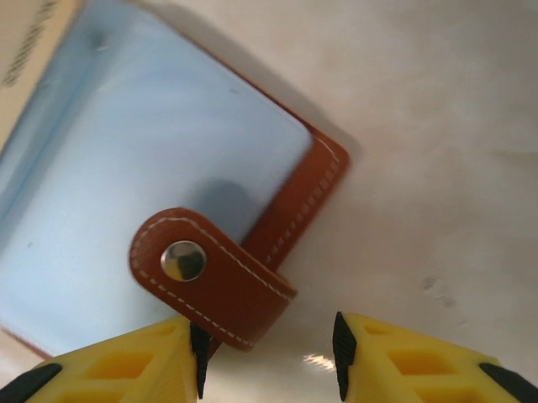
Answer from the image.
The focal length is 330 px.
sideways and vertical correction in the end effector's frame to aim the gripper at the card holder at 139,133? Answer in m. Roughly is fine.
left 0.04 m, up 0.05 m
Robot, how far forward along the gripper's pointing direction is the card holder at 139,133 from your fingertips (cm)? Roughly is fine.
around 2 cm
